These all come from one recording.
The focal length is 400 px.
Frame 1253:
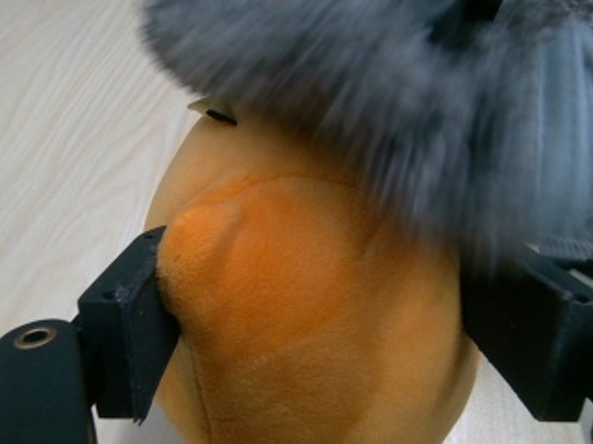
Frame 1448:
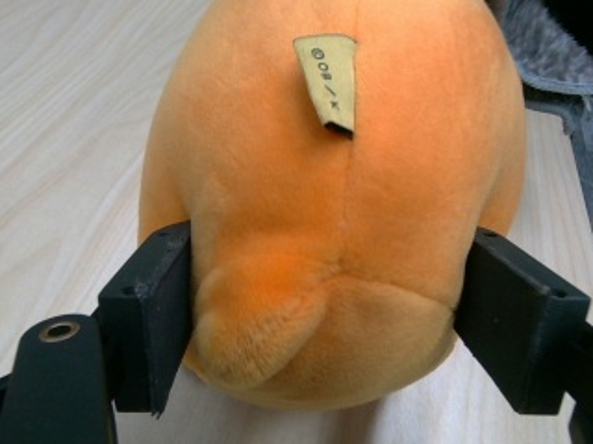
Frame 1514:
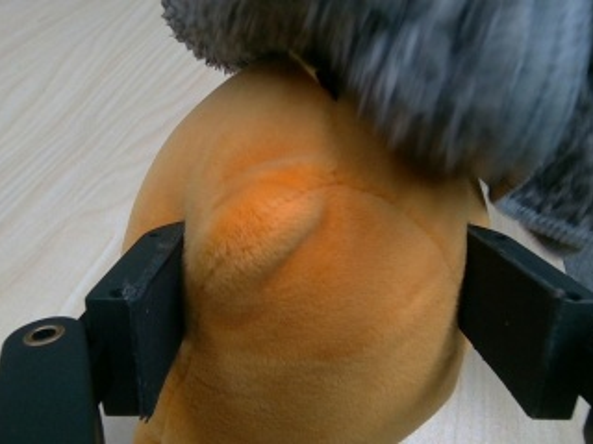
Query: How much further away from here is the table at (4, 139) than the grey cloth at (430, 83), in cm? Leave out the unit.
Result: 17.4
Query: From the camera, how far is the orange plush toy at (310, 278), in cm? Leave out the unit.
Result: 7.1
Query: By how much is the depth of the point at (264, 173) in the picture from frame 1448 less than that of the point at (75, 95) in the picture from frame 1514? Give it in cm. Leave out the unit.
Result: 21.3
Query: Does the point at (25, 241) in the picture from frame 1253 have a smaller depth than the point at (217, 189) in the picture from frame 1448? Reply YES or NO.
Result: NO.
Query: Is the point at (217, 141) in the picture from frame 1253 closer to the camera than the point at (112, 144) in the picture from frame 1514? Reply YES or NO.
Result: YES.
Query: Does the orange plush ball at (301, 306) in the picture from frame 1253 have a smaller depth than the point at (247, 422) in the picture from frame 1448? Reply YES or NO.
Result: YES.
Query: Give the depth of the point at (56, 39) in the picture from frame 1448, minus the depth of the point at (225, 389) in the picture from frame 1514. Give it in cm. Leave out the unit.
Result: 20.2
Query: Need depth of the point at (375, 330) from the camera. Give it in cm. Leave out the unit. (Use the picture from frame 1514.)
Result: 7.3
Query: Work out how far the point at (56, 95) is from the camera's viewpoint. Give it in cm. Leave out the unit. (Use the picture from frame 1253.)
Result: 30.4
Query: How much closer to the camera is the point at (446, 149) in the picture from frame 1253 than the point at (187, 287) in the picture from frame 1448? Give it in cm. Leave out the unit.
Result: 2.2
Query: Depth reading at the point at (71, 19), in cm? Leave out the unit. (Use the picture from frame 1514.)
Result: 36.8
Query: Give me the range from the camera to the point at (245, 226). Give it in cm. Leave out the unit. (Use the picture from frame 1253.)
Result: 7.4
